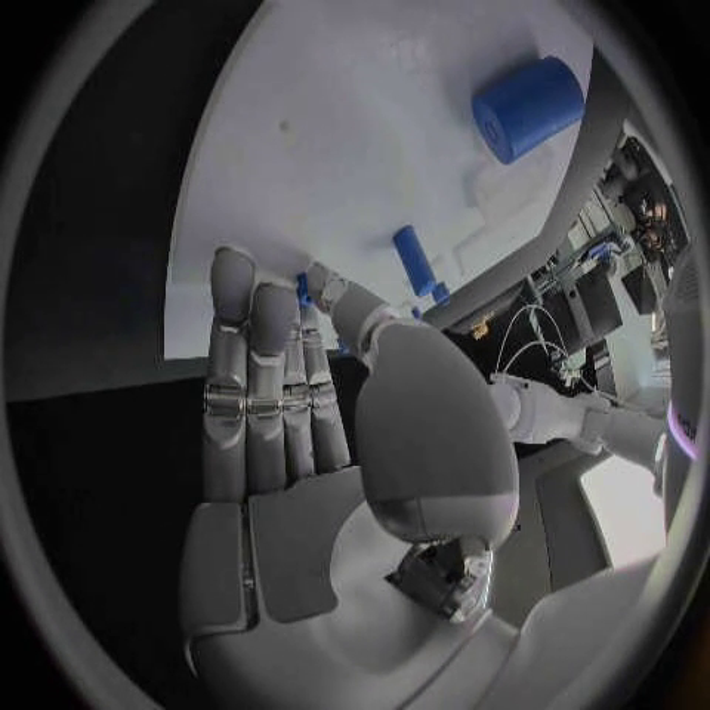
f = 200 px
- How far back from the lens is the surface at [374, 200] (cm)? Answer in a sentence.
- The surface at [374, 200] has a depth from the camera of 10.3 cm.
- Between the surface at [438, 153] and the surface at [465, 187], which is nearer the lens? Answer in a sentence.
- Weighing the surface at [465, 187] against the surface at [438, 153] for camera distance, the nearer is the surface at [438, 153].
- Taking depth into account, what's the distance between the surface at [374, 200] and the surface at [428, 203] (cm)? Answer in a sentence.
- The real-world distance between the surface at [374, 200] and the surface at [428, 203] is approximately 4.5 cm.
- Please determine how far apart the surface at [413, 224] and the surface at [465, 187] are. I need it in cm. Answer in a sentence.
- In the real scene, the surface at [413, 224] and the surface at [465, 187] are separated by 4.7 cm, point to point.
- The surface at [335, 187] vs the surface at [413, 224]: is the first one nearer the camera?
- Yes
- Compute the depth of the surface at [428, 203] in camera coordinates. I need it in cm. Tell me briefly.
- The scene depth at the surface at [428, 203] is 11.9 cm.
- depth of the surface at [386, 154]
I need it in cm. Answer in a sentence.
- From where the picture was taken, the surface at [386, 154] is about 8.0 cm away.
- Find the real distance, not the image one, between the surface at [386, 154] and the surface at [335, 187]. I need it in cm. Answer in a sentence.
- Going straight from the surface at [386, 154] to the surface at [335, 187] covers 3.0 cm.
